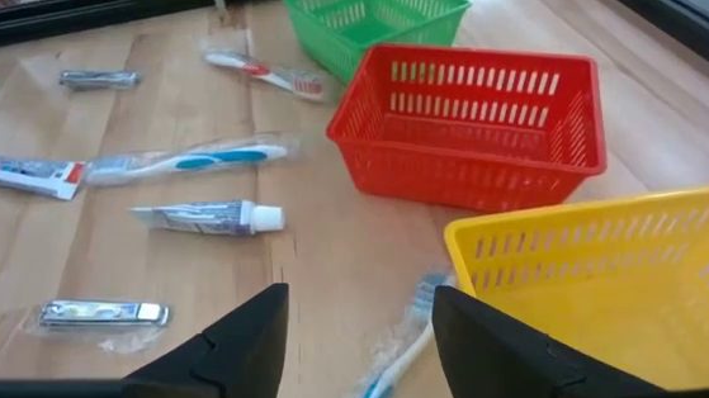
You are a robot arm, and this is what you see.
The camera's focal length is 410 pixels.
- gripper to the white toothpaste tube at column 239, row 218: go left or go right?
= left
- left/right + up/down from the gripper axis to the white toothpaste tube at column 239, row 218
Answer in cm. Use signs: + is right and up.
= -7.0, -3.1
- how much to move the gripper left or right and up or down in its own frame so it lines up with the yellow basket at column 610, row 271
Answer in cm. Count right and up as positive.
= +14.4, -4.6
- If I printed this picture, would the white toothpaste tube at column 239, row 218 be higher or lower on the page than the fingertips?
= higher
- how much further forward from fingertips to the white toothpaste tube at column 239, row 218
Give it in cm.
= 15.5
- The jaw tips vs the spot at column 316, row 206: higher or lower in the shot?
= lower
